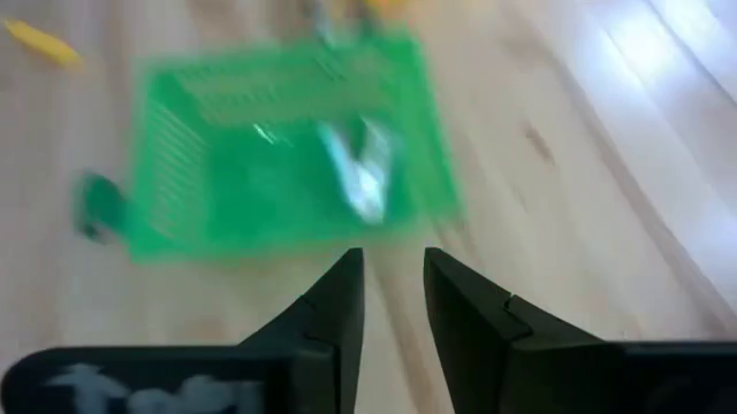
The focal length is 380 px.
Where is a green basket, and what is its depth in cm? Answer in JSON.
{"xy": [236, 193], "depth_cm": 23.5}
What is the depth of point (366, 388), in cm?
19.4
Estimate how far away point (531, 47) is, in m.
0.28
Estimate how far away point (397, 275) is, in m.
0.22
